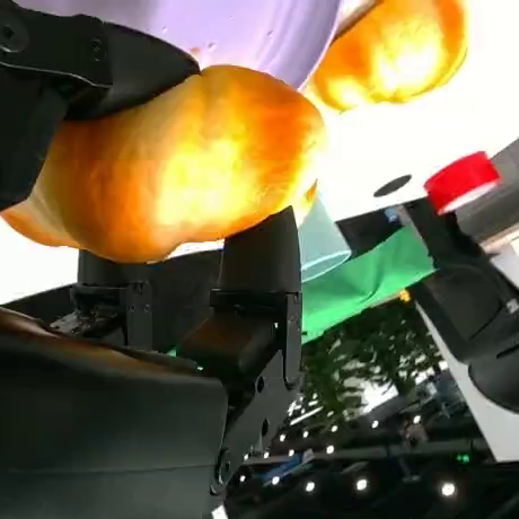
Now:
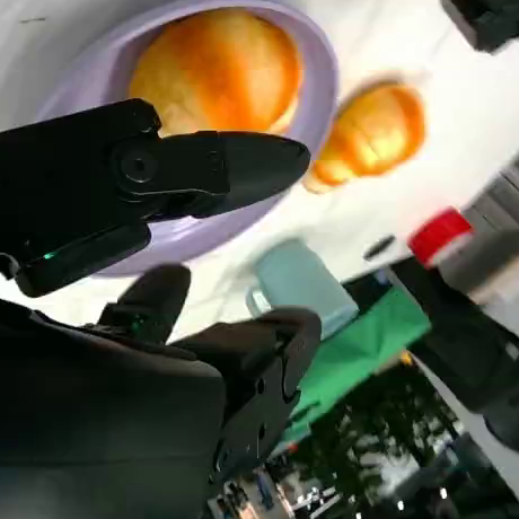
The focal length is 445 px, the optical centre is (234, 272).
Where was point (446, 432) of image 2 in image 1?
[430, 368]
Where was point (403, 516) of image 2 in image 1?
[375, 433]
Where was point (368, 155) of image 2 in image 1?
[389, 76]
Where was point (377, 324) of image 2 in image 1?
[379, 262]
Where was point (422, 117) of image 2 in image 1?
[463, 36]
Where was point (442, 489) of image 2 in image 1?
[416, 415]
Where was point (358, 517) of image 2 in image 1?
[333, 429]
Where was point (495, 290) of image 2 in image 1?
[510, 242]
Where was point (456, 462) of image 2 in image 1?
[434, 393]
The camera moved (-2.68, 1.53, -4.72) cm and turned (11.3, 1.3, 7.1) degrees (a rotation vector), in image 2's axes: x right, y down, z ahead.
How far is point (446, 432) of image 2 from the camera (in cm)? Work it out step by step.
Same point in image 1: (430, 368)
Lens distortion: small
Corrected for the turn = (430, 368) rotated by (-11.3, -1.3, -7.1) degrees = (446, 437)
Parallax in y = 437 - 432 = 5 px, too small to triangulate
Depth ≈ 406.3 cm
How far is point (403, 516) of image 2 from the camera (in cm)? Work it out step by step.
Same point in image 1: (375, 433)
Lens distortion: small
Corrected for the turn = (375, 433) rotated by (-11.3, -1.3, -7.1) degrees = (403, 519)
Parallax in y = 519 - 516 = 3 px, too small to triangulate
Depth ≈ 434.9 cm
